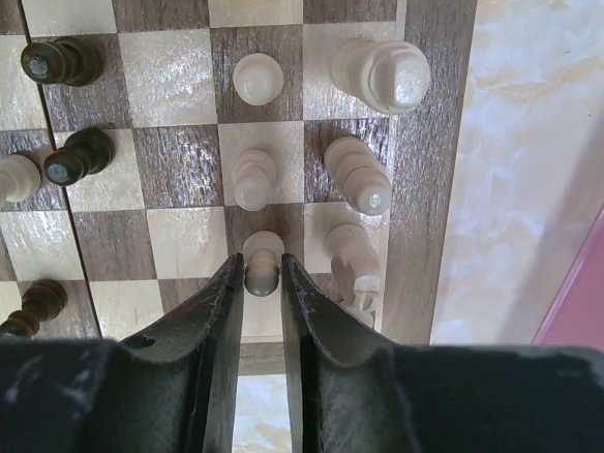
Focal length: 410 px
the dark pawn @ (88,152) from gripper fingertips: 2.7 inches
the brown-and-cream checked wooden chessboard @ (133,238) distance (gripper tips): 2.0 inches
